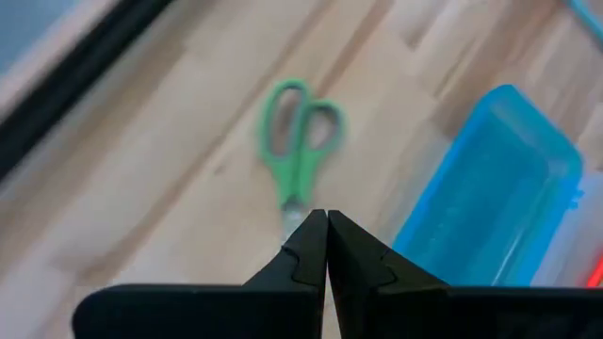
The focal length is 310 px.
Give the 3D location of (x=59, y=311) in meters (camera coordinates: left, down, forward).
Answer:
(0.166, 0.094, 0.205)

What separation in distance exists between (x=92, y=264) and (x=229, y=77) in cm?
16.8

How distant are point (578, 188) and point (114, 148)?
1.554 feet

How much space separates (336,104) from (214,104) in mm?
104

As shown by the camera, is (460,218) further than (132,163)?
Yes

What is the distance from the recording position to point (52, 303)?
0.204 metres

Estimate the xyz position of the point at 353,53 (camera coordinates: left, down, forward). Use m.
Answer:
(-0.045, -0.108, 0.275)

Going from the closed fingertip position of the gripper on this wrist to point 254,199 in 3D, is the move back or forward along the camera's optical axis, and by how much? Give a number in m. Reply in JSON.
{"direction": "forward", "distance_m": 0.136}

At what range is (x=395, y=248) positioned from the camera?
0.279 m

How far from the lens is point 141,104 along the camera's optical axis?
224 mm

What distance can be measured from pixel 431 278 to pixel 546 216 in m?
0.358

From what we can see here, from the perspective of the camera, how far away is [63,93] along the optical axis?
204 millimetres

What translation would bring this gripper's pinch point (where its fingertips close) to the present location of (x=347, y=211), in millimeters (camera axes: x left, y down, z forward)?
(-28, 15, 158)

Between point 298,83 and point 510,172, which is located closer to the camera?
point 298,83

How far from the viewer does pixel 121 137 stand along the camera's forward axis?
219mm

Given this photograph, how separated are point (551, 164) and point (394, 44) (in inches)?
8.86

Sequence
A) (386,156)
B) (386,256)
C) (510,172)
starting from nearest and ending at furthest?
(386,256), (386,156), (510,172)

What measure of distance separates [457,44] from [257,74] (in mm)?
210

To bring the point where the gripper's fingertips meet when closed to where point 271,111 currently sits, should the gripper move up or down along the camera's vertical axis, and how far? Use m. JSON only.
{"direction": "up", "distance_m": 0.069}

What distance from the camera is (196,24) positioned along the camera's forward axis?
23.7 centimetres

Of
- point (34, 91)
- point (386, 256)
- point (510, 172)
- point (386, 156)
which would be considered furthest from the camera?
point (510, 172)

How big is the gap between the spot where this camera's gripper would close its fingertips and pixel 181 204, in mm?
158

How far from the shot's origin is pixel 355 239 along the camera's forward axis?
8.0 centimetres

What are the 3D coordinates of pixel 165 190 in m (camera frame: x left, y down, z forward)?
(0.103, 0.014, 0.227)

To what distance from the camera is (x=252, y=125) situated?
0.246 m

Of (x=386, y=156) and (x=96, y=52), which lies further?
(x=386, y=156)

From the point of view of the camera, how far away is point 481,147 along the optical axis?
1.020 feet
